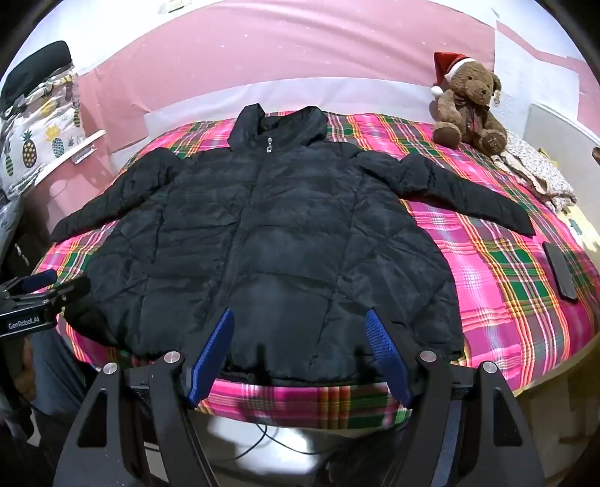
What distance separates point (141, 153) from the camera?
0.70 m

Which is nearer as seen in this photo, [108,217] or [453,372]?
[453,372]

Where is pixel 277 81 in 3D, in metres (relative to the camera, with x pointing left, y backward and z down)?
(0.085, -0.764, -0.702)

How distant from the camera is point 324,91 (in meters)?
0.78

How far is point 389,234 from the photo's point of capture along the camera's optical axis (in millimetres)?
271

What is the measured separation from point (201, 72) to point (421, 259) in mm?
1091

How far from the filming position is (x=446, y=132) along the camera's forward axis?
1.953ft

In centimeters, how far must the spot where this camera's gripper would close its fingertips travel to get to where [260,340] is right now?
7.4

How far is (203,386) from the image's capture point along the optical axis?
0.07 meters

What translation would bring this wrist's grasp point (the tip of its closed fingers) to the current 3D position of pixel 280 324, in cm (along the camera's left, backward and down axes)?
(1.6, -6.6, 2.8)

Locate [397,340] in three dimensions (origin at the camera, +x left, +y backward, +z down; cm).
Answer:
(-4.0, -8.1, 3.6)

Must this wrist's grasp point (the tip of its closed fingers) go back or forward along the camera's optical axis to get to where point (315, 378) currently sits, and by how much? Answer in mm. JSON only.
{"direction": "forward", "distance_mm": 37}

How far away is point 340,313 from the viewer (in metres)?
0.20

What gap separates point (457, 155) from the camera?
591mm

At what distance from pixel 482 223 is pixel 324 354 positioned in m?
0.39

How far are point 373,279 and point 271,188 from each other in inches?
8.97

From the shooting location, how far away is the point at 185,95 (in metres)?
0.80

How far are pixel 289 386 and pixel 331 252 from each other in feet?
0.50

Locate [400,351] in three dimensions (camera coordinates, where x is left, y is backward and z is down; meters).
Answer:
(-0.039, -0.075, 0.038)

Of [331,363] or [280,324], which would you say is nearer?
[331,363]

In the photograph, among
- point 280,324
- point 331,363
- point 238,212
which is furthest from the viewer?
point 238,212

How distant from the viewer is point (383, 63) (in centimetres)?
65.2

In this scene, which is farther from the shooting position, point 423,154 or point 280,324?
point 423,154

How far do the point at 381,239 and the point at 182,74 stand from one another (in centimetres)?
110.1

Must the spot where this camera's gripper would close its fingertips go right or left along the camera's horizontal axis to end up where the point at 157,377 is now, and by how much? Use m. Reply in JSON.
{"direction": "left", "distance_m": 0.049}

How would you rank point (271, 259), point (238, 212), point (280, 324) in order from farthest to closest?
1. point (238, 212)
2. point (271, 259)
3. point (280, 324)

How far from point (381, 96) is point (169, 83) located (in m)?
0.96
